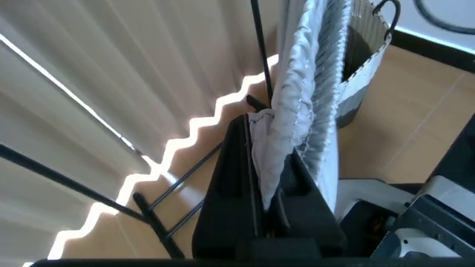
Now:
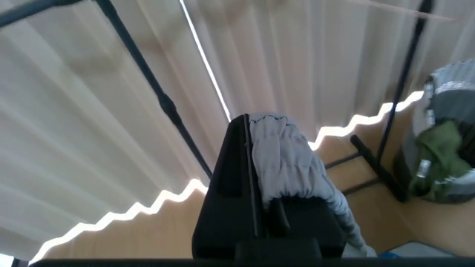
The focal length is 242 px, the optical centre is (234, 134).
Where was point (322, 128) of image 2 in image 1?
[218, 100]
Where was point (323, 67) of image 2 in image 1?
[186, 31]
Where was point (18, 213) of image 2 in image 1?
out of view
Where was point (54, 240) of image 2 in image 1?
out of view
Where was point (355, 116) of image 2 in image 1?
[245, 78]
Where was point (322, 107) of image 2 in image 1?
[206, 76]
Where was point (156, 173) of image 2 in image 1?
[34, 215]
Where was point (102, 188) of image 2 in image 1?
out of view
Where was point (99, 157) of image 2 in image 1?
out of view
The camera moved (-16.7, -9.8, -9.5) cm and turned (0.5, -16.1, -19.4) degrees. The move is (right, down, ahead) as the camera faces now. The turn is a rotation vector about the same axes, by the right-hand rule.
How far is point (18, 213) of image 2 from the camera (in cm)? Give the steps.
Same point in image 1: out of view, so can't triangulate
Depth ≈ 117.8 cm
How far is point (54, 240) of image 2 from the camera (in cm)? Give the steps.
Same point in image 1: out of view, so can't triangulate
Depth ≈ 136.5 cm
